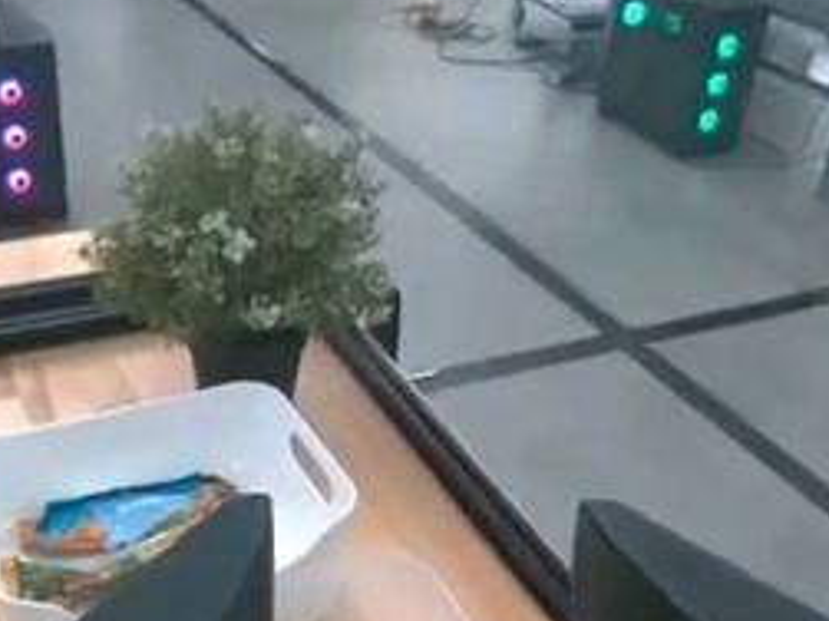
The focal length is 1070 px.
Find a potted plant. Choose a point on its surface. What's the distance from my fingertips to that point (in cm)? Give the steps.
Where the fingertips would meet: pixel (425, 559), depth ~ 10.9 cm
Potted plant: pixel (236, 255), depth ~ 62.5 cm
Forward = object depth - fingertip depth = 62.5 - 10.9 = 51.6 cm
Right of the fingertips ~ -6.1 cm
Down from the fingertips ~ -8.9 cm
Straight-line distance = sqrt(forward**2 + right**2 + down**2) = sqrt(51.6**2 + (-6.1)**2 + (-8.9)**2) = 52.7 cm
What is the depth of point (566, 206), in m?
3.294
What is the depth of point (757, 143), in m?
3.830
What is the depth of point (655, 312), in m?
2.767
